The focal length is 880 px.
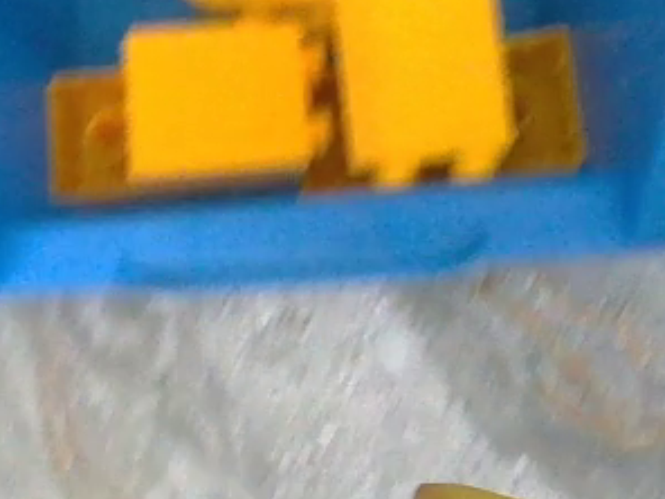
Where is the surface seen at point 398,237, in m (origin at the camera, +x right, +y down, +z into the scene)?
(0.013, -0.003, 0.179)

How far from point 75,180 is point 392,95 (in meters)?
0.085

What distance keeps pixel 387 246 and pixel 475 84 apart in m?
0.036

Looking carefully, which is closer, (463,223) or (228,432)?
(463,223)

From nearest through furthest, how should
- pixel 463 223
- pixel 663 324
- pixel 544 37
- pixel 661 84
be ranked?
pixel 661 84
pixel 463 223
pixel 544 37
pixel 663 324

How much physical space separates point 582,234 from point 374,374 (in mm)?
75

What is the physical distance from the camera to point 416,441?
23.0 centimetres

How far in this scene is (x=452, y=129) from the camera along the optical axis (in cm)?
17.8

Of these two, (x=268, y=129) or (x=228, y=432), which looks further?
(x=228, y=432)

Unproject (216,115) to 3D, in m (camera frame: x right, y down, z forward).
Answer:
(-0.025, -0.028, 0.184)

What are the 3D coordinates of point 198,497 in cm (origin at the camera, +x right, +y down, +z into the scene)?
(-3.5, 6.5, 23.1)

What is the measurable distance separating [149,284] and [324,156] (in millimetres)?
47

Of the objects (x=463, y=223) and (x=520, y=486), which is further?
(x=520, y=486)

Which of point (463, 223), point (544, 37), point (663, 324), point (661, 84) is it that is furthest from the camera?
point (663, 324)

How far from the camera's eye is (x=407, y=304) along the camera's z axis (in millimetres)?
233

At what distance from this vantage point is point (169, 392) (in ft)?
0.769

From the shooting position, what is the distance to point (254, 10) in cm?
20.7

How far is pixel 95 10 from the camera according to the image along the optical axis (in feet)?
0.787

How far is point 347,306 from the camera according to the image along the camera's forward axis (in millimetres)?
234

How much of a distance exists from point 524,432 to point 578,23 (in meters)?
0.099

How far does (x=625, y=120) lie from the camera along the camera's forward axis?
174mm

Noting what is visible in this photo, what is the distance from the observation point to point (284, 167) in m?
0.187
